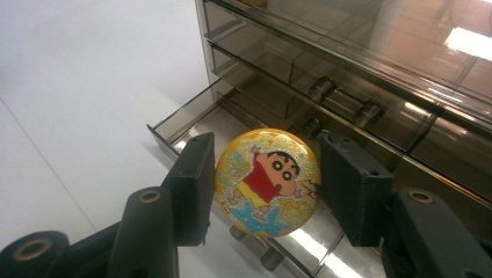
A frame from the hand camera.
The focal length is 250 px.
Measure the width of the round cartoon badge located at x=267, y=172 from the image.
about 3.6 cm

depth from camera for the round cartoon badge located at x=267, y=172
about 8.4 cm

